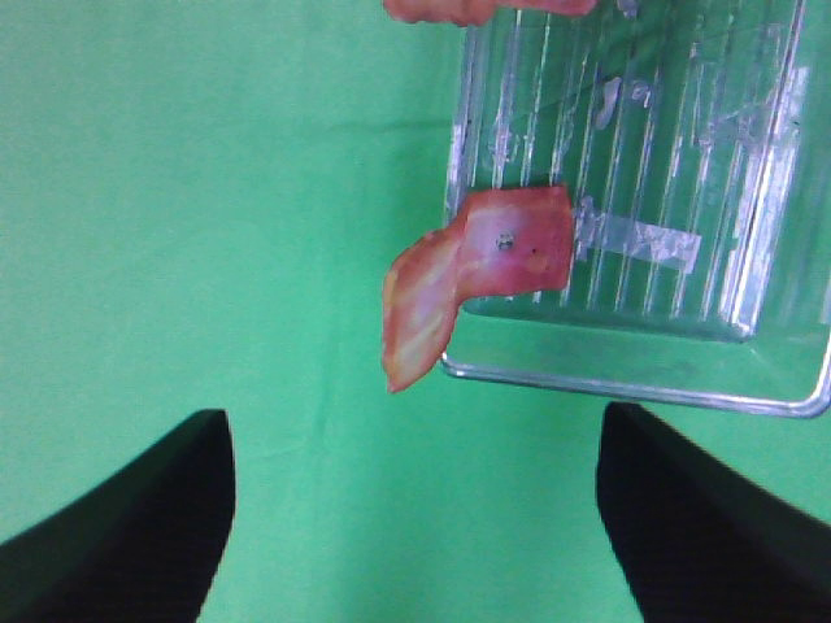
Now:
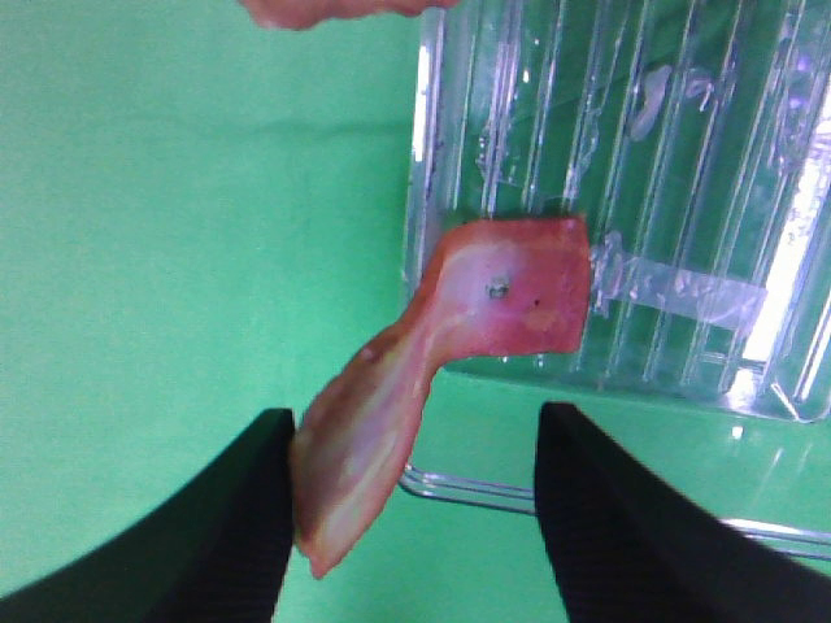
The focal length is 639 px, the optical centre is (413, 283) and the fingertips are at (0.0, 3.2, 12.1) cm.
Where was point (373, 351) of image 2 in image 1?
[433, 236]
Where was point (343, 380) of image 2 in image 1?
[411, 253]
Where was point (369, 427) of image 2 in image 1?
[427, 294]
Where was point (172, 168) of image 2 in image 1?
[266, 157]
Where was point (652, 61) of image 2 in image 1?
[607, 75]
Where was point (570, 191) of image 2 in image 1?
[555, 168]
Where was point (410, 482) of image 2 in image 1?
[448, 367]
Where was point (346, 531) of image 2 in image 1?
[411, 367]
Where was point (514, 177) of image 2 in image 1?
[516, 158]
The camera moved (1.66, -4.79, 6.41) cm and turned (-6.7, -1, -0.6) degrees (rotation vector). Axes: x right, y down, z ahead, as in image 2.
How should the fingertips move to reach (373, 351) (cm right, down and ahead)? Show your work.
Match in image 1: (433, 236)
Lens distortion: small
With the camera's turn undone = (433, 236) rotated by (6.7, 1, 0.6) degrees = (445, 160)
Disparity in y = 160 − 351 = -191 px
Pixels from centre = 160 − 283 = -123 px
Depth = (focal length × move down − pixels from centre × move ahead) ÷ disparity = (639 × (-4.79) − (-123) × 6.41) ÷ (-191) = (-3060.81 − (-788.43)) ÷ (-191) = -2272.38 ÷ (-191) = 11.9 cm
Right of the camera = (x − centre x) × depth ÷ focal length = (373 − 413) × 11.9 ÷ 639 = -0.7 cm
Down from the camera = (y − centre y) × depth ÷ focal length = (351 − 283) × 11.9 ÷ 639 = 1.3 cm
From the fingertips = (right, down, depth) − fingertips = (-0.7, 1.3, 11.9) − (0.0, 3.2, 12.1) = (-0.7, -1.9, -0.2) cm
Between the fingers? no
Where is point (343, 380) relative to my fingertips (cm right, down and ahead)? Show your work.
Match in image 1: (411, 253)
Lens distortion: small
With the camera's turn undone = (411, 253) rotated by (6.7, 1, 0.6) degrees = (423, 177)
Disparity in y = 177 − 380 = -203 px
Pixels from centre = 177 − 283 = -106 px
Depth = (focal length × move down − pixels from centre × move ahead) ÷ disparity = (639 × (-4.79) − (-106) × 6.41) ÷ (-203) = (-3060.81 − (-679.46)) ÷ (-203) = -2381.35 ÷ (-203) = 11.7 cm
Right of the camera = (x − centre x) × depth ÷ focal length = (343 − 413) × 11.7 ÷ 639 = -1.3 cm
Down from the camera = (y − centre y) × depth ÷ focal length = (380 − 283) × 11.7 ÷ 639 = 1.8 cm
From the fingertips = (right, down, depth) − fingertips = (-1.3, 1.8, 11.7) − (0.0, 3.2, 12.1) = (-1.3, -1.4, -0.4) cm
Between the fingers? maybe
